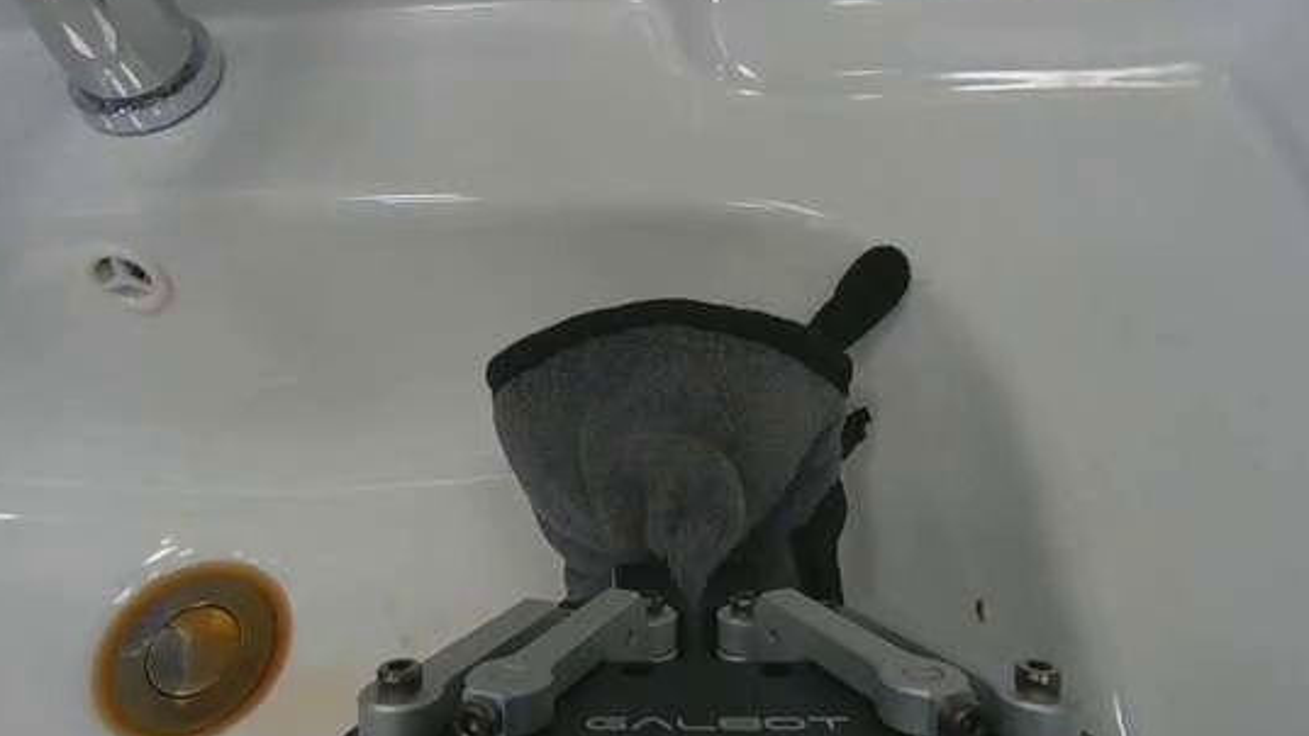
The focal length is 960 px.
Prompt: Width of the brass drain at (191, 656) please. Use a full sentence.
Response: The breadth of the brass drain at (191, 656) is about 0.071 m.

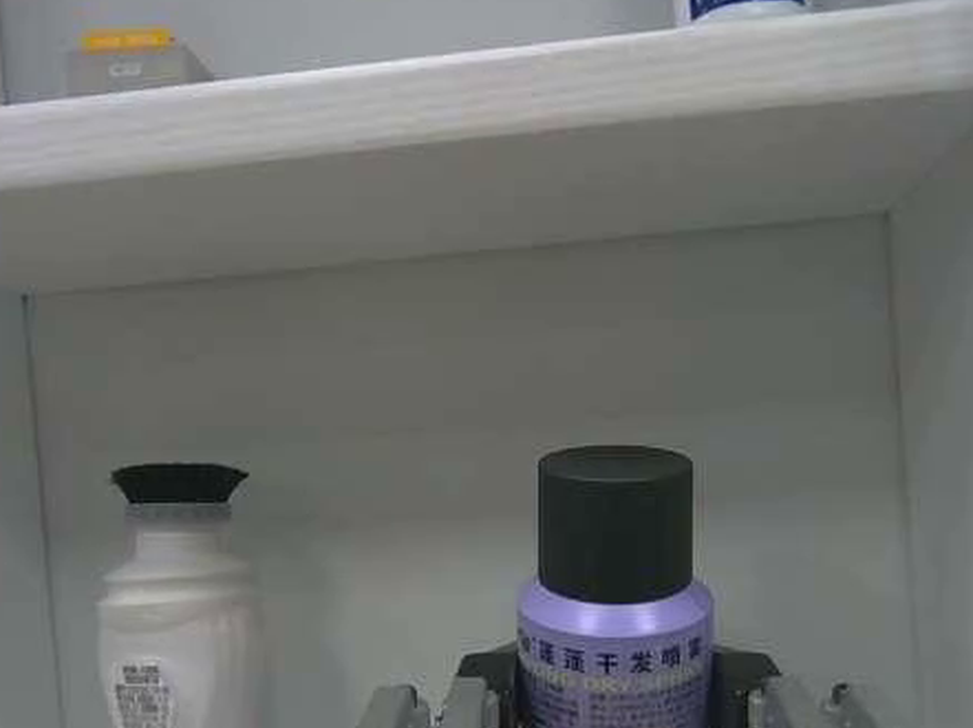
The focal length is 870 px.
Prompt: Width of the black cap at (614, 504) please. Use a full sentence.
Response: The breadth of the black cap at (614, 504) is about 0.032 m.

